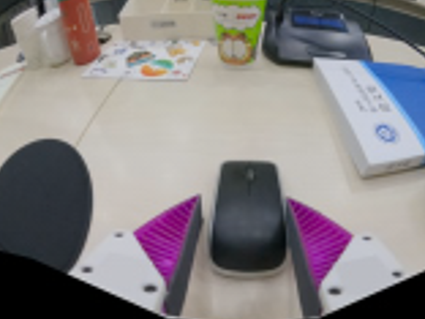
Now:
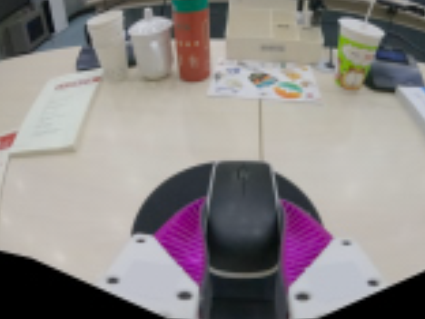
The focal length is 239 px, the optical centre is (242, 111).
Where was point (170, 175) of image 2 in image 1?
[16, 149]
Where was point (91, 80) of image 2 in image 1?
[19, 69]
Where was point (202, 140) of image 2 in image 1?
[51, 119]
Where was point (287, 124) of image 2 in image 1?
[127, 104]
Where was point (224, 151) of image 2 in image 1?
[57, 130]
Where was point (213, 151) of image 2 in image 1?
[51, 129]
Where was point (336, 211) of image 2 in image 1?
[113, 214]
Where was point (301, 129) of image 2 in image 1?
[137, 110]
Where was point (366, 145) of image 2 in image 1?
[210, 136]
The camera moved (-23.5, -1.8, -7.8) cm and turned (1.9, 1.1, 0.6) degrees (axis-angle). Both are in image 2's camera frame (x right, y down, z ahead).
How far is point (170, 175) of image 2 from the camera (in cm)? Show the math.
Same point in image 1: (16, 149)
Lens distortion: too large to triangulate
Depth by eye ≈ 29.1 cm
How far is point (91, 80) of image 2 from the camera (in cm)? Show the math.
Same point in image 1: (19, 69)
Lens distortion: too large to triangulate
Depth by eye ≈ 44.9 cm
